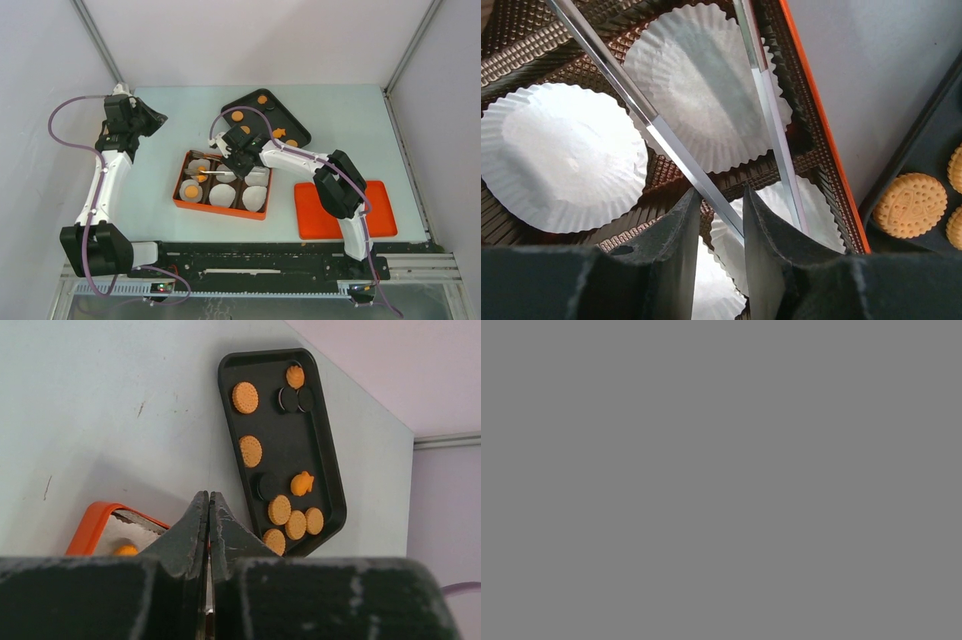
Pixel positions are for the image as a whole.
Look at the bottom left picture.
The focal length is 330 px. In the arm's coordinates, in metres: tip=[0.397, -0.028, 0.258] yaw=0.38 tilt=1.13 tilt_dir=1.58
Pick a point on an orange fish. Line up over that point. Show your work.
Orange fish: pixel (301, 482)
Where the gripper would land: (68, 499)
Error right in the picture ≈ 0.370 m
Error up in the picture ≈ 0.025 m
Picture right, in the arm's axes = (cos(yaw), sin(yaw)) = (cos(0.38), sin(0.38)) = (0.929, 0.371)
Picture up, in the arm's axes = (-sin(yaw), cos(yaw)) = (-0.371, 0.929)
Move = error right × picture right + error up × picture up = 0.370 × (0.929, 0.371) + 0.025 × (-0.371, 0.929) = (0.334, 0.160) m
New position = tip + move = (0.397, -0.028) + (0.334, 0.160) = (0.731, 0.132) m
Distance to move = √(0.334² + 0.160²) = 0.370 m
Lined up before moving (within 0.02 m)? 0.370 ≥ 0.02, so no
